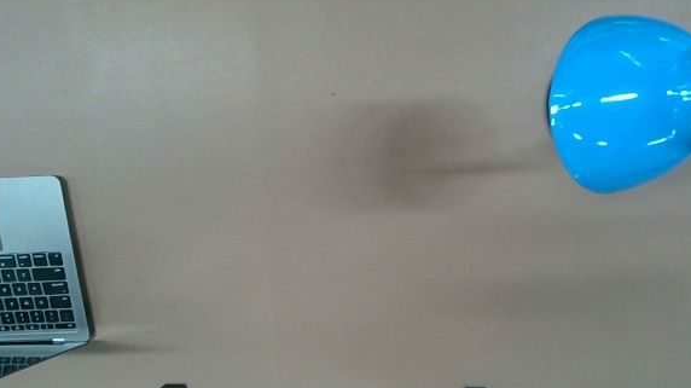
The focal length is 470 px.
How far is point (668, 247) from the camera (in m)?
0.555
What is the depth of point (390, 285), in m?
0.573
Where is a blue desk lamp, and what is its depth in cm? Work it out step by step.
Location: (640, 92)
Edges: (646, 18), (646, 181)
Span in pixels = 181 - 18 = 163 px
Real span ≈ 9.7 cm
Depth = focal length × real span / span in pixels = 470 × 9.7 / 163 = 28.0 cm
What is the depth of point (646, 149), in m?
0.279
